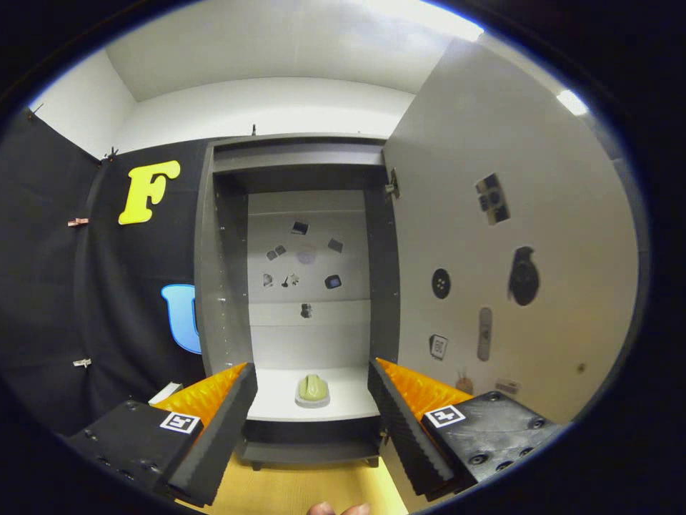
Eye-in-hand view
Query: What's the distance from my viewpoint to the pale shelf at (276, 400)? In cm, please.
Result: 40.4 cm
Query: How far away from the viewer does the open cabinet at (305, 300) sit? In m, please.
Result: 0.636 m
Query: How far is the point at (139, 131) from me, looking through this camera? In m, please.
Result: 0.678 m
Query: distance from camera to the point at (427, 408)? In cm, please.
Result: 8.2 cm
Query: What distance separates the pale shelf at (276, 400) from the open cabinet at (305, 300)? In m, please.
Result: 0.321 m
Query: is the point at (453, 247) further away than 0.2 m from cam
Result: yes
